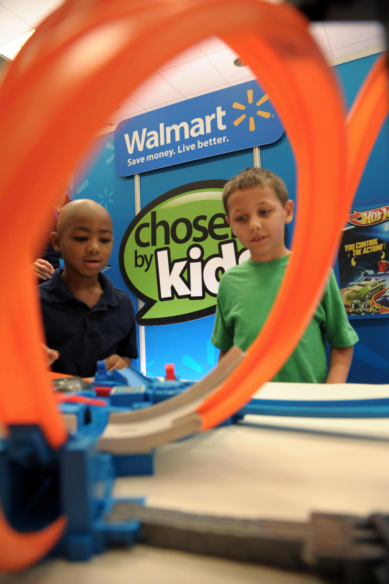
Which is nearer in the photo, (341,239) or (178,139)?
(341,239)

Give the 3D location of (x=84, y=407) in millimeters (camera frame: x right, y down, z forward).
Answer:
(-85, 89, 266)

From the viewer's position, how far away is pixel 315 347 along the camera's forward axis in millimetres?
814

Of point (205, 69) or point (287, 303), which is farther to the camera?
point (205, 69)

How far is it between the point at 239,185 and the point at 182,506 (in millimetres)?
739

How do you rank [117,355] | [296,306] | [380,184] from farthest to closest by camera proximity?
[380,184], [117,355], [296,306]

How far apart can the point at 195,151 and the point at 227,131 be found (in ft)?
0.62

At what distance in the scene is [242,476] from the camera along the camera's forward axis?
266 mm

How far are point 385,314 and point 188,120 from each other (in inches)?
51.4

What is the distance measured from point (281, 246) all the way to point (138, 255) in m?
1.07

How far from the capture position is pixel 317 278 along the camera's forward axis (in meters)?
0.26

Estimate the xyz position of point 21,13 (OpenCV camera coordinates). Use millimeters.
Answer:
(-795, -1284, 1584)

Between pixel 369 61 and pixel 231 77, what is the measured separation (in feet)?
2.44

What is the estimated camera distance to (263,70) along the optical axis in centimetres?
27

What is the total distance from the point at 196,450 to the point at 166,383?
101 mm

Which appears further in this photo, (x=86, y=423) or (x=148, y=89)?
(x=148, y=89)

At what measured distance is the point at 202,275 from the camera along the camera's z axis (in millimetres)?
1685

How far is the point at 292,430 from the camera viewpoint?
1.21 ft

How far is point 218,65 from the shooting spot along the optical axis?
184 centimetres

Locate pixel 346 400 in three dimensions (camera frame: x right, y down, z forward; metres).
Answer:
(0.19, 0.13, 0.42)

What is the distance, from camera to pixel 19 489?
0.21m

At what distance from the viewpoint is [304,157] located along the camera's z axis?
28 centimetres

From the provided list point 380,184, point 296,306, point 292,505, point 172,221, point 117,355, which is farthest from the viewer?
point 172,221
